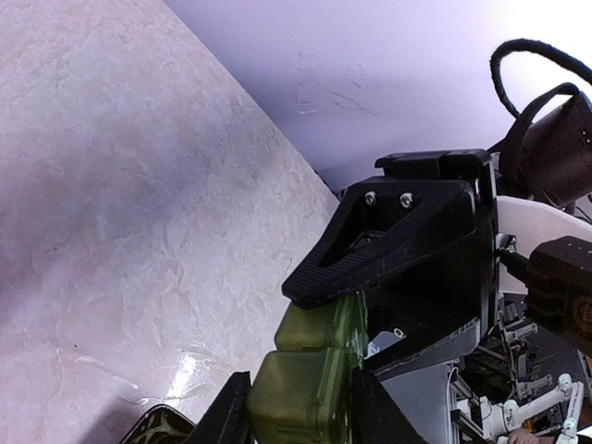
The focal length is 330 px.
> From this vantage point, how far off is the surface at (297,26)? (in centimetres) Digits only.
53
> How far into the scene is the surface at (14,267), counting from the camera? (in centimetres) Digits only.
16
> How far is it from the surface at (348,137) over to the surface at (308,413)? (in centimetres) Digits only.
64
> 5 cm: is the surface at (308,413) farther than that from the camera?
yes
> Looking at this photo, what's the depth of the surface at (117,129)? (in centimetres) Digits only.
29
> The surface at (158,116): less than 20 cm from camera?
no
